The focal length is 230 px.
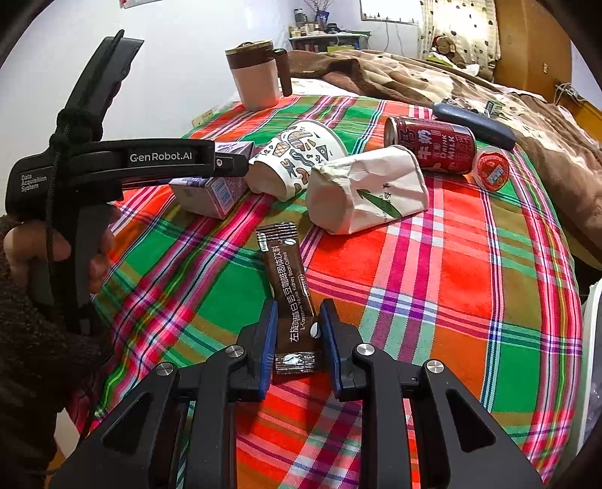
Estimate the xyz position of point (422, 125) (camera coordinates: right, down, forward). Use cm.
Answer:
(10.9, -10.6, 15.6)

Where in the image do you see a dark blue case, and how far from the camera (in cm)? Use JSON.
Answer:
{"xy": [474, 120], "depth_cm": 22.2}

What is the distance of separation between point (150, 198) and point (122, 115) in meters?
1.022

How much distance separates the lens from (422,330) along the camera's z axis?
10.5 cm

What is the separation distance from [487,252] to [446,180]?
0.273ft

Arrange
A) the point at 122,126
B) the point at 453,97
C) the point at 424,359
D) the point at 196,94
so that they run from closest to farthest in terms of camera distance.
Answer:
the point at 424,359 → the point at 453,97 → the point at 122,126 → the point at 196,94

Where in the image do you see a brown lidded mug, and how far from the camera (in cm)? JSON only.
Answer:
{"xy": [256, 75], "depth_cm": 30.7}

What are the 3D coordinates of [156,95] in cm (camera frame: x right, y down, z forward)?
(-72.9, -81.1, 85.4)

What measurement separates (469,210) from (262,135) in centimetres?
24.8

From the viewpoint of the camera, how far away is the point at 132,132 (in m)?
0.835

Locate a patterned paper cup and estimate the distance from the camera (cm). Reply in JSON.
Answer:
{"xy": [297, 162], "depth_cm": 16.9}

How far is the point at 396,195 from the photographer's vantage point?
5.95 inches

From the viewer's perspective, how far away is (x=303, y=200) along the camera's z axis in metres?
0.180

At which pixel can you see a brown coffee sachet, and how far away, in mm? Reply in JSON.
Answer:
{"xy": [290, 293], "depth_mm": 120}

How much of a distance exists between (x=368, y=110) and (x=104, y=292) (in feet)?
1.311

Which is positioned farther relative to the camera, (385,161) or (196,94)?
(196,94)

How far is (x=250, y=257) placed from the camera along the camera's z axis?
15.4 centimetres

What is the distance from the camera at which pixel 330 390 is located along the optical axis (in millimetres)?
95

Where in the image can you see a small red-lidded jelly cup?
[491, 169]

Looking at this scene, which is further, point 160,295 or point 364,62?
point 364,62

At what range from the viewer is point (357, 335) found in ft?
0.290

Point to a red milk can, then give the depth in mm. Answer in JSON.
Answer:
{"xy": [433, 147], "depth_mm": 157}

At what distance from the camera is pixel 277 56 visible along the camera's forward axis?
27.3cm
